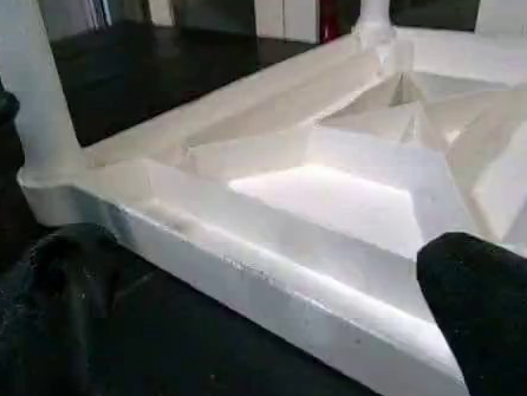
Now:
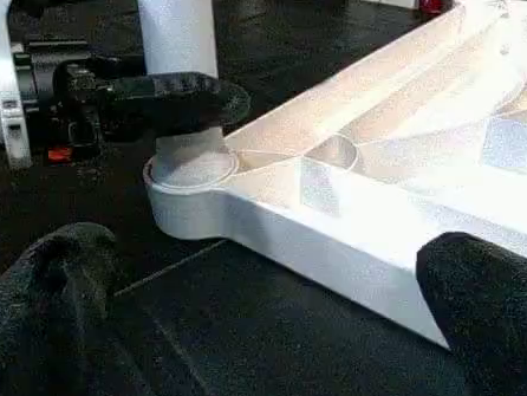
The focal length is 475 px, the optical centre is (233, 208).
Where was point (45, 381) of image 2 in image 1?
on the gripper
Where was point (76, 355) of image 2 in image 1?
on the gripper
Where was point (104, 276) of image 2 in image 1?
on the gripper
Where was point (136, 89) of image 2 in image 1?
moved
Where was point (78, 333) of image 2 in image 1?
on the gripper
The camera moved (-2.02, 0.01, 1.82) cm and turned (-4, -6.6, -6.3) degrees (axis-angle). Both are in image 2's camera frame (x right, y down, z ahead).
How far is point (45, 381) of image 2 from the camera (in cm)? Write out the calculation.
Same point in image 1: it moves with the camera, so can't triangulate
Estimated depth: about 7.0 cm
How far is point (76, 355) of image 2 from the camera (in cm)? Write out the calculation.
Same point in image 1: it moves with the camera, so can't triangulate
Estimated depth: about 7.8 cm
